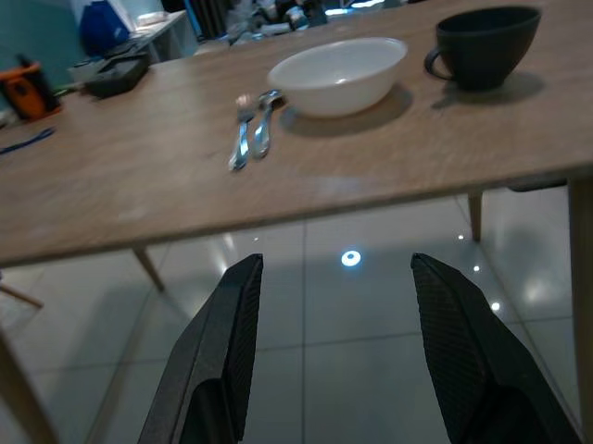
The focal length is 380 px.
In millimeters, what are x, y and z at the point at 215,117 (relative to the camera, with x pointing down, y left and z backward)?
(-133, 112, -507)

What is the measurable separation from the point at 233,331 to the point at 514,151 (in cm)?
30.7

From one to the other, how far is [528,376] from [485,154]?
28.0 cm

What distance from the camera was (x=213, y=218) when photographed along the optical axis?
12.74 inches

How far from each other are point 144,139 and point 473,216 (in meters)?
1.020

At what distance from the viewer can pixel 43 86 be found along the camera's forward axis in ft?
2.364

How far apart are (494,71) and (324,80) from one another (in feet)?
0.631

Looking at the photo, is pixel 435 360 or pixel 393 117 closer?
pixel 435 360

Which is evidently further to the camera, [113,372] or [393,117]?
[113,372]

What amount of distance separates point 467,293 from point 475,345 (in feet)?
0.049

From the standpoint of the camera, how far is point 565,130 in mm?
309

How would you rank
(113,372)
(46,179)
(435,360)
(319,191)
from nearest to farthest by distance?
(435,360)
(319,191)
(46,179)
(113,372)

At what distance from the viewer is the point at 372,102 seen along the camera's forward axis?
0.405 m

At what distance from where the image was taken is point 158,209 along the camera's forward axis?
1.168 ft

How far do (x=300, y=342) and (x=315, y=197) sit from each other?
0.781 m

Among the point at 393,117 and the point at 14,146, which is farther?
the point at 14,146

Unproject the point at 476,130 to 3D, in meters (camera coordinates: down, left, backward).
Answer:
(-0.076, -0.162, -0.338)

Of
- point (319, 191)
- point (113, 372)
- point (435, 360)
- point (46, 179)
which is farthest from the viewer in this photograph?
point (113, 372)

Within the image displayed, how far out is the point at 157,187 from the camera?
1.282 ft

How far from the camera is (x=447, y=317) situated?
3.25 inches

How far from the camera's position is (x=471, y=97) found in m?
0.391

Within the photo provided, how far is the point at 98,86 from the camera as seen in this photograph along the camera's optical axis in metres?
0.742

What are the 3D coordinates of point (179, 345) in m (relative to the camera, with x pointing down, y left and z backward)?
(0.025, 0.023, -0.072)
